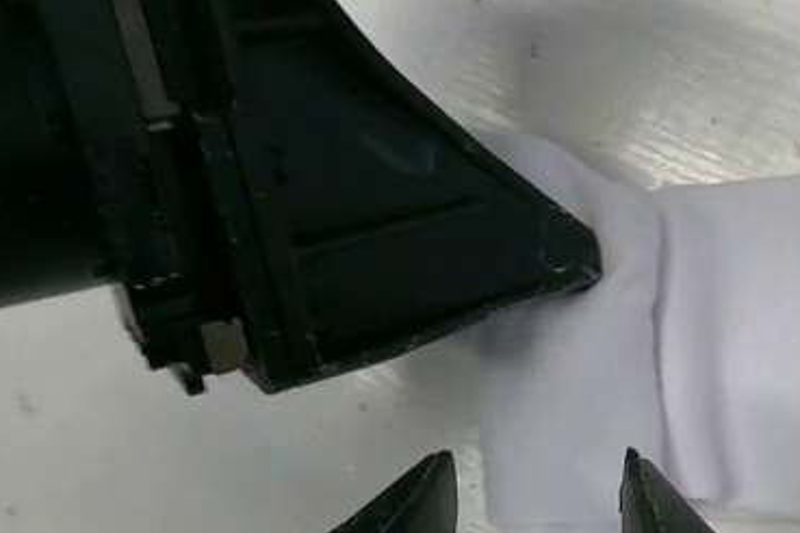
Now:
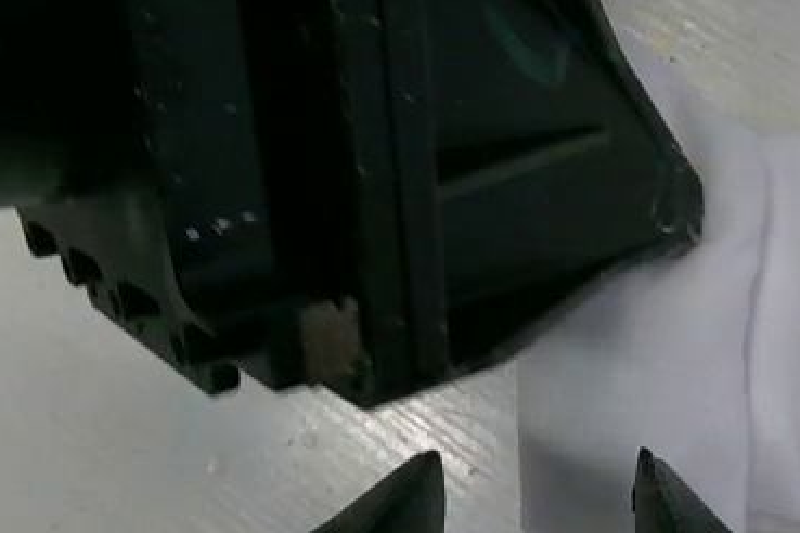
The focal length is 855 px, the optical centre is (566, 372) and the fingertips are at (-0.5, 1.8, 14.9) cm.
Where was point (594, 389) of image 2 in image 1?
[527, 400]
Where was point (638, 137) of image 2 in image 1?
[514, 203]
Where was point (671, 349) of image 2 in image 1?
[590, 364]
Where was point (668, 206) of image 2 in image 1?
[557, 253]
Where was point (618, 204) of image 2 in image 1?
[505, 254]
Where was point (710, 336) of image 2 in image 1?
[625, 353]
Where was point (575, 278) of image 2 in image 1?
[462, 308]
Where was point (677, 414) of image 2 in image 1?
[600, 416]
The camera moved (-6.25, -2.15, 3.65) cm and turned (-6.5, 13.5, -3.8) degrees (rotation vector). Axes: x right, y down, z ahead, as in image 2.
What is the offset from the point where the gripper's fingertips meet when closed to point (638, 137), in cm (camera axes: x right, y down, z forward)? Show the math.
In image 1: (514, 203)
Lens distortion: small
Without the rotation = (514, 203) rotated by (6.5, -13.5, 3.8) degrees = (316, 79)
Shift in x = 316 - 638 = -322 px
Pixels from centre = 316 - 566 = -250 px
Depth = (focal length · move right - pixels from centre · move ahead) / shift = (855 · (-6.25) - (-250) · 3.65) / (-322) = (-5343.75 - (-912.5)) / (-322) = -4431.25 / (-322) = 13.8 cm
Right of the camera = (x - centre x) · depth / focal length = (638 - 566) · 13.8 / 855 = 1.2 cm
Down from the camera = (y - centre y) · depth / focal length = (137 - 372) · 13.8 / 855 = -3.8 cm
From the fingertips = (right, down, depth) - fingertips = (1.2, -3.8, 13.8) - (-0.5, 1.8, 14.9) = (1.7, -5.6, -1.1) cm
Between the fingers? no
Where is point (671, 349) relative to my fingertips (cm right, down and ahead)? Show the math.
In image 1: (590, 364)
Lens distortion: small
Without the rotation = (590, 364) rotated by (6.5, -13.5, 3.8) degrees = (389, 260)
Shift in x = 389 - 671 = -282 px
Pixels from centre = 389 - 566 = -177 px
Depth = (focal length · move right - pixels from centre · move ahead) / shift = (855 · (-6.25) - (-177) · 3.65) / (-282) = (-5343.75 - (-646.05)) / (-282) = -4697.7 / (-282) = 16.7 cm
Right of the camera = (x - centre x) · depth / focal length = (671 - 566) · 16.7 / 855 = 2.1 cm
Down from the camera = (y - centre y) · depth / focal length = (349 - 372) · 16.7 / 855 = -0.4 cm
From the fingertips = (right, down, depth) - fingertips = (2.1, -0.4, 16.7) - (-0.5, 1.8, 14.9) = (2.6, -2.2, 1.8) cm
Between the fingers? no
